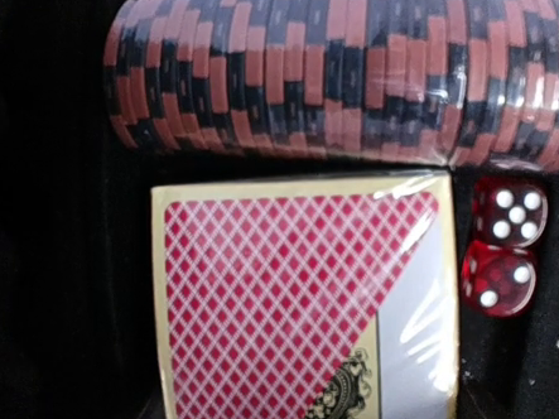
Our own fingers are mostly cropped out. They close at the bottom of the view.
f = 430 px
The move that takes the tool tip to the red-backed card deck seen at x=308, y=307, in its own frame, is 0.1 cm left, 3.1 cm up and 0.0 cm forward.
